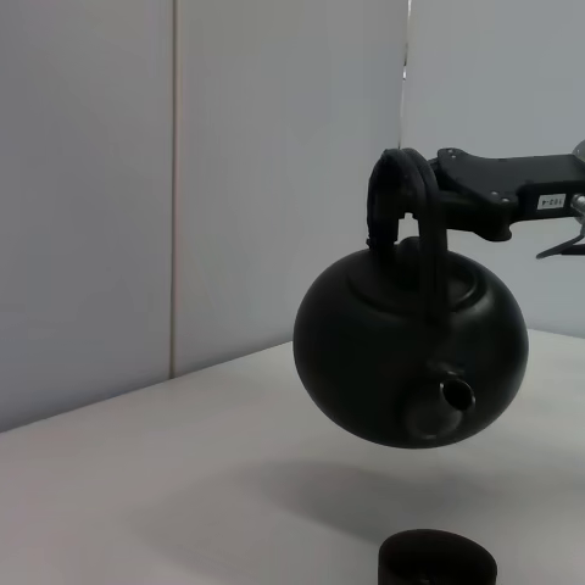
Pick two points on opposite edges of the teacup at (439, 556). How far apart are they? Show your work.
Physical size ≈ 5.1 cm
Endpoints: (378, 556), (491, 556)
Size in the image = 491 − 378 = 113 px
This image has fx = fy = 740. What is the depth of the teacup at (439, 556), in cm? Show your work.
Distance = focal length × physical size / size in the image = 740 × 5.1 / 113 = 33.4 cm
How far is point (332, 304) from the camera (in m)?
0.373
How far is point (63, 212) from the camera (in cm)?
52.4
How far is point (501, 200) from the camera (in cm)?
38.3
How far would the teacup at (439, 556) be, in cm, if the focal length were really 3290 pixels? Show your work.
Distance = focal length × physical size / size in the image = 3290 × 5.1 / 113 = 148.5 cm
